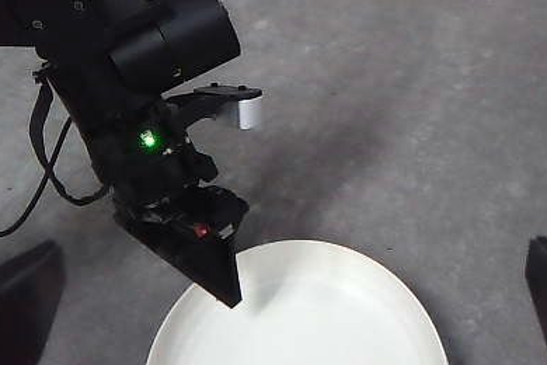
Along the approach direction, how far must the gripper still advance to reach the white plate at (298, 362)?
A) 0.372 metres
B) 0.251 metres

B

